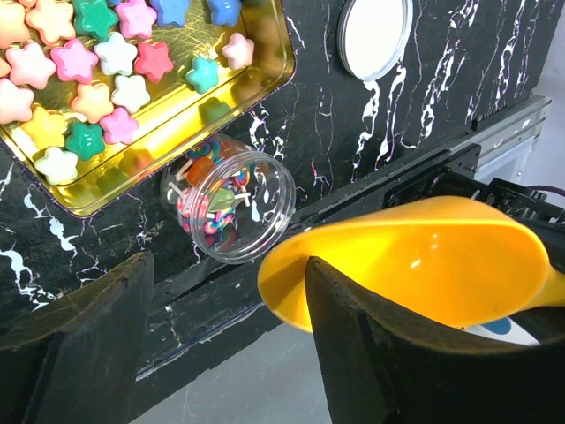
How far is the white round lid displaced sideways from the gripper fingers? (Unit: centimetres) Just the number. Count right as positive. Answer: 12.8
is the tray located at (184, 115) left of the jaws Answer: yep
How far must the end effector move forward until its tips are level with the tray? (Unit: centimetres) Just the number. Answer: 13.6
What's the remaining forward stroke to the white round lid? (Unit: centimetres) Just the number. Answer: 26.3
